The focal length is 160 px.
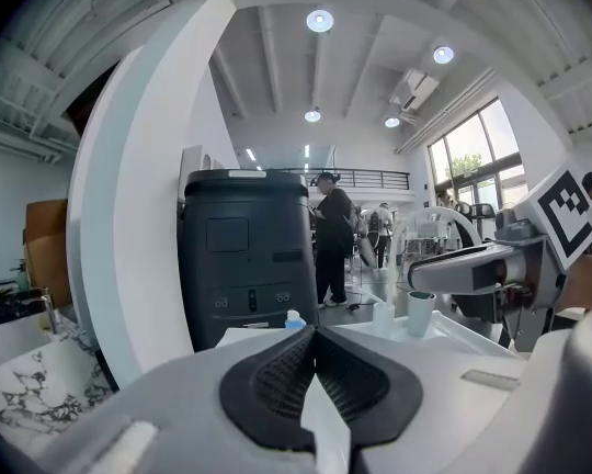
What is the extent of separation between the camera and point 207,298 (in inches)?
22.10

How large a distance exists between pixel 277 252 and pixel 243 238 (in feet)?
0.451

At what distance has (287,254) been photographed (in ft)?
2.111

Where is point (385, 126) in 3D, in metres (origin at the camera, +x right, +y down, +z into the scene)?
(3.431, -4.450, 5.385)

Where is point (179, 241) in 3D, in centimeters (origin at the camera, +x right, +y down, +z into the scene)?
(-47.3, 1.5, 60.5)

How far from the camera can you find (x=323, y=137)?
5647 mm

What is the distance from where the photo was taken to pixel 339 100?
4734 mm

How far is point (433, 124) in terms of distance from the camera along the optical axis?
3.698m

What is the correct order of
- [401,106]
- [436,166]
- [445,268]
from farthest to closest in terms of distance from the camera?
[436,166] → [401,106] → [445,268]

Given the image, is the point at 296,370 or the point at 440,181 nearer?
the point at 296,370

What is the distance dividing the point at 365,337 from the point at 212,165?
7.917ft

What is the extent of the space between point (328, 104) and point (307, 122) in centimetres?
97.7

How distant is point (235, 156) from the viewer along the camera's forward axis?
3.332 metres

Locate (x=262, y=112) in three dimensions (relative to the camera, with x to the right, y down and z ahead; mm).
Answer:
(-1302, -4606, 5370)

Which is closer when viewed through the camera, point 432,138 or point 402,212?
point 432,138

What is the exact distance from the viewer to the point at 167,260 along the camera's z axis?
45.1 cm

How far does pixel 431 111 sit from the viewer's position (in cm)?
350.4

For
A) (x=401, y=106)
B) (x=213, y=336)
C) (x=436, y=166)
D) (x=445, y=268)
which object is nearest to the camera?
(x=445, y=268)

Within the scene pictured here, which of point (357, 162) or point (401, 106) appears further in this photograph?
point (357, 162)

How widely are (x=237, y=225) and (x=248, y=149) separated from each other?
6460mm

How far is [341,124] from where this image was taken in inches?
215.89

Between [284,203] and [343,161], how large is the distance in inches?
243.92

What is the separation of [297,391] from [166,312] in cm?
53.5
